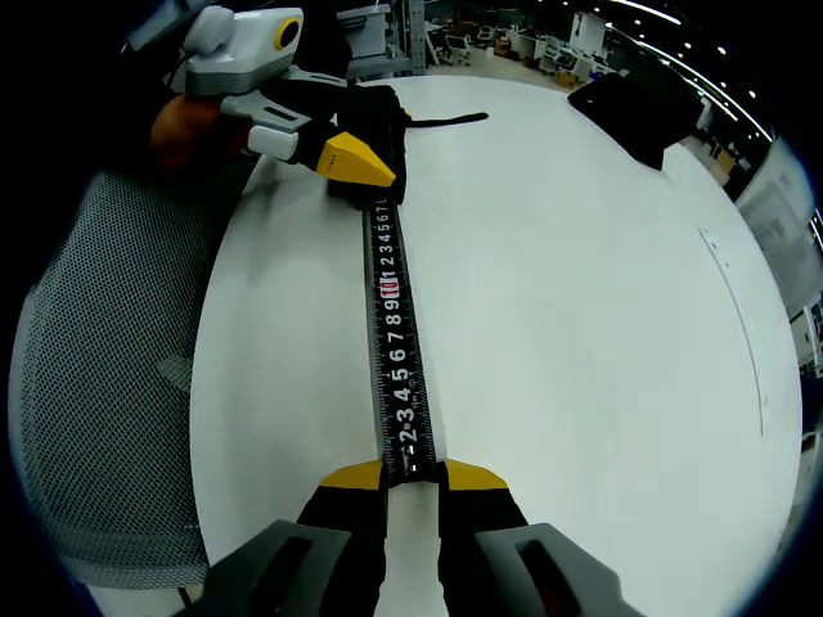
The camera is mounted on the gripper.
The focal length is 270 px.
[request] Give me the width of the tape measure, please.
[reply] 23 millimetres.
